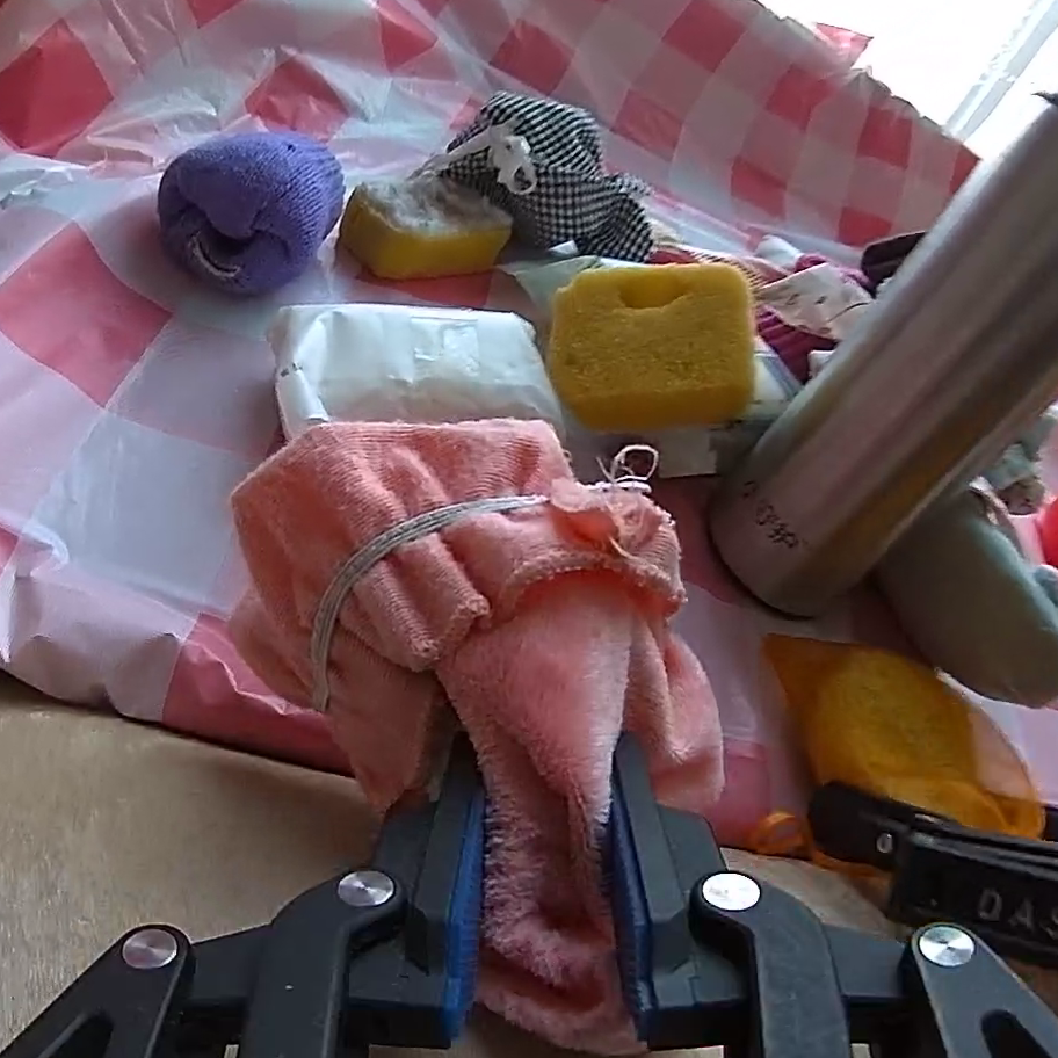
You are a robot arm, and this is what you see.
Tell me how wide the yellow sponge at x=646, y=345 is. -> ~6.6 cm
Estimate how far from the lens the yellow sponge at x=646, y=345 is. -> ~21.6 cm
How far would I have to move to get from the black-and-white checked cloth at x=582, y=203 to the yellow sponge at x=646, y=345 in a straight line? -> ~11.8 cm
If I'm looking through this camera, how far away is the black-and-white checked cloth? -> ~28.9 cm
What's the range from the camera to the white tissue pack at x=363, y=361? -> ~19.6 cm
